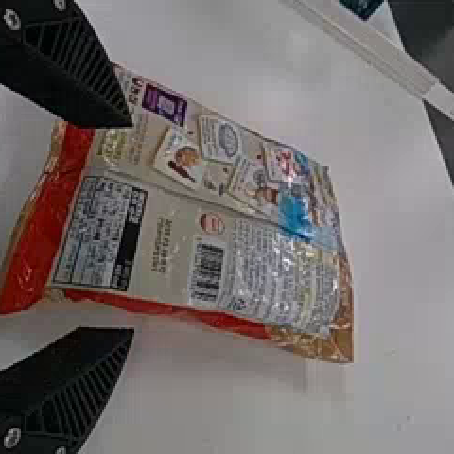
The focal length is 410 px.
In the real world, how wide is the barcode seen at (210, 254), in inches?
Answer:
0.7 in
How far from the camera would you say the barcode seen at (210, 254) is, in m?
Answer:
0.234 m
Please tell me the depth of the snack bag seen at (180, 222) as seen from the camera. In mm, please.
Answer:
235 mm
